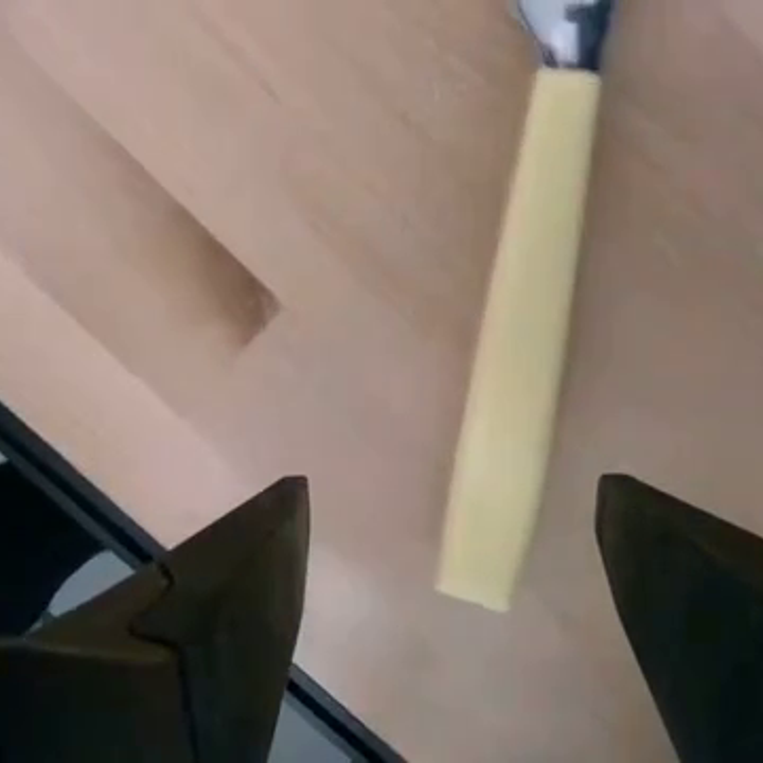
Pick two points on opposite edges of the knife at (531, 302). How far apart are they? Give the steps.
Real size ≈ 1.5 cm
Edge pixels: (486, 296), (570, 308)
Size in the image = √((570 - 486)² + (308 - 296)²) = 85 px
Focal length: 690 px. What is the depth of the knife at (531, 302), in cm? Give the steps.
Distance from the camera = focal length · real size / size in the image = 690 · 1.5 / 85 = 12.2 cm
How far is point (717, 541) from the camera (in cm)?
7.9
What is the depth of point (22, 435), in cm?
19.9
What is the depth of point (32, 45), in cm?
13.8
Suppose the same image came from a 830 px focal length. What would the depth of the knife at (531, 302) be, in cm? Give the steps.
Distance from the camera = focal length · real size / size in the image = 830 · 1.5 / 85 = 14.6 cm
